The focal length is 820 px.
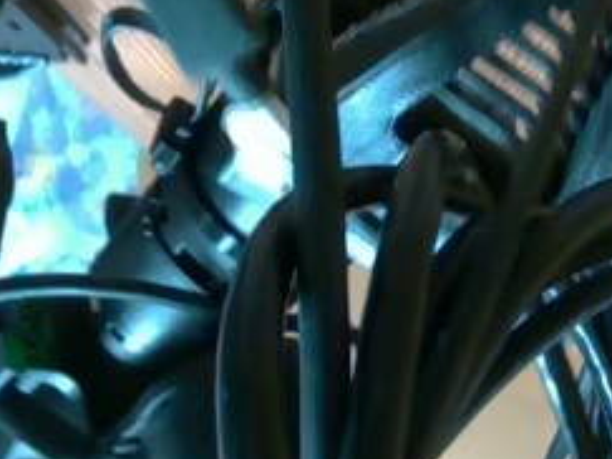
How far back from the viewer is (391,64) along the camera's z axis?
5.15 inches

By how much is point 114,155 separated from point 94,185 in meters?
0.044

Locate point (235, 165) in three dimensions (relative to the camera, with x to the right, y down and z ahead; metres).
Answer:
(-0.016, -0.015, 0.196)

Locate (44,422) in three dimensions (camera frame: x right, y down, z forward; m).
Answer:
(-0.077, 0.057, 0.246)

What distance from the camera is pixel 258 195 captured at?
0.196 m

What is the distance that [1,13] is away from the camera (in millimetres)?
478

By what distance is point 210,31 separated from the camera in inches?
6.90

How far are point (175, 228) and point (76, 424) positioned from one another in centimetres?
7.3

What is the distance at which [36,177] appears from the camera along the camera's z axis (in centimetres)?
100.5

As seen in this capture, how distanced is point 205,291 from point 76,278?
46mm

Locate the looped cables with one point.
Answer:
(384,364)

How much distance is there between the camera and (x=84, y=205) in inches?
39.51

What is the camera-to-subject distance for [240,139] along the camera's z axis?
190 millimetres

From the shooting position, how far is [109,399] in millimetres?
250
